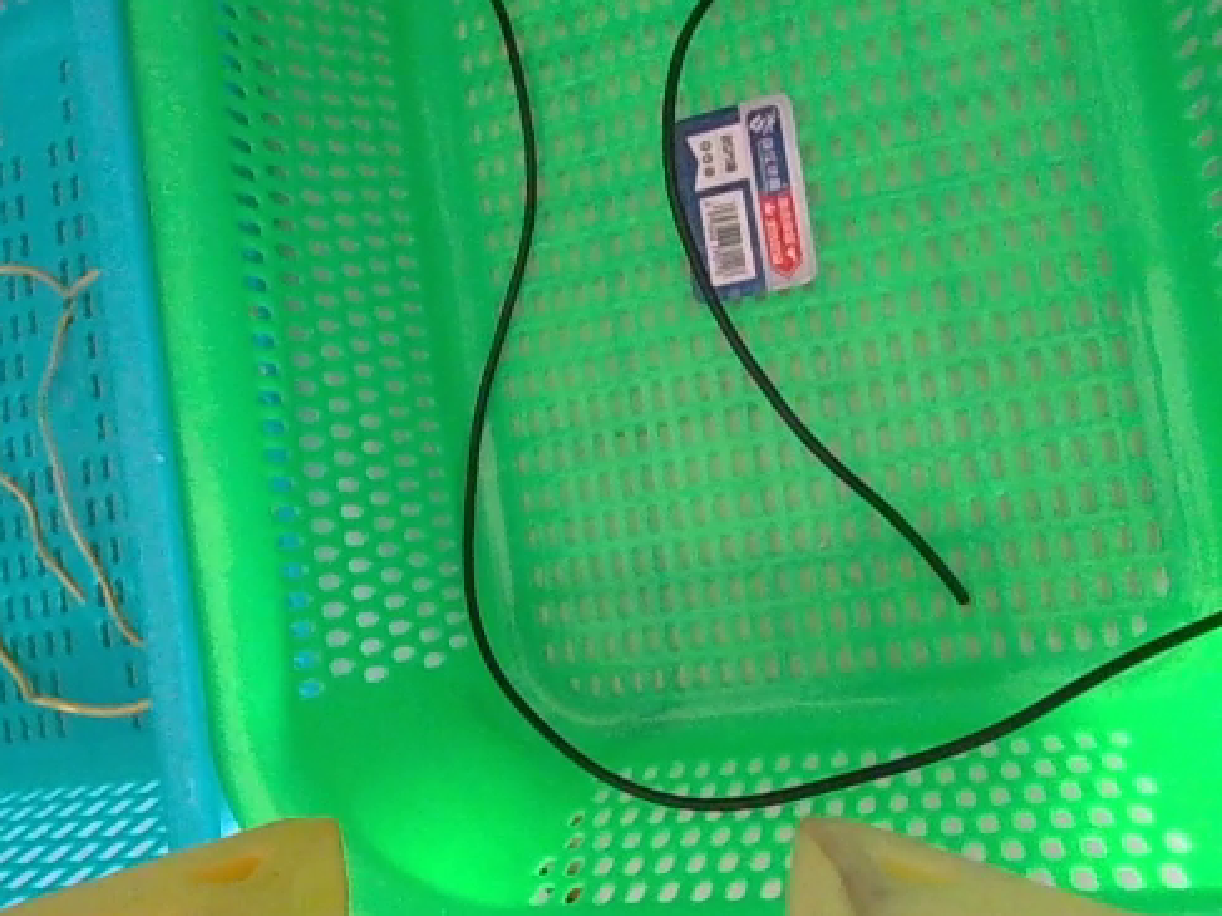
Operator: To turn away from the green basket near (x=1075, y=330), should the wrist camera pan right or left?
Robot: left
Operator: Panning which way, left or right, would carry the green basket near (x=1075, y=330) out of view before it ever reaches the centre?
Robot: left
